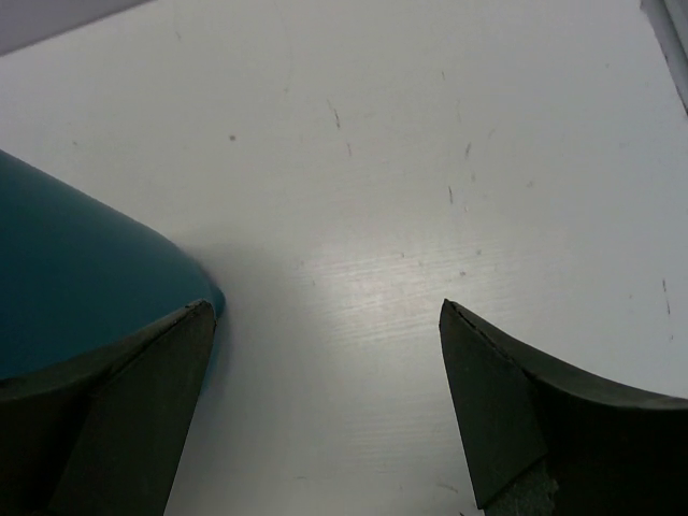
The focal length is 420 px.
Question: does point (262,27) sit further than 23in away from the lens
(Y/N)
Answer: N

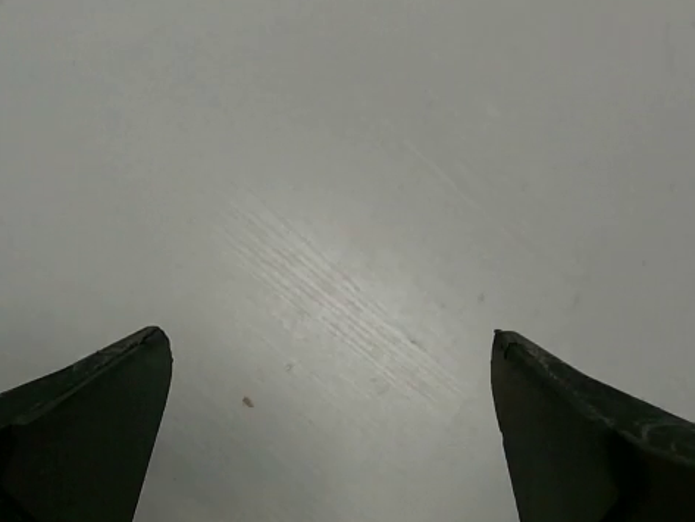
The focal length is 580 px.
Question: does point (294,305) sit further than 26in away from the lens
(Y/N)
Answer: N

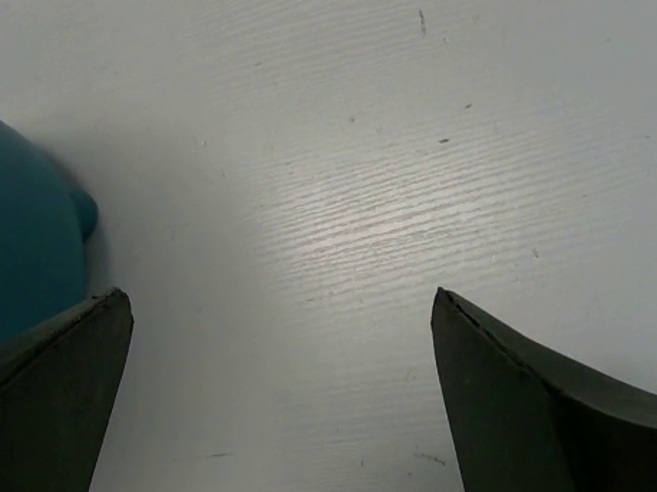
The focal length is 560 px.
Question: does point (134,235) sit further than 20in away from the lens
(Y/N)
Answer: N

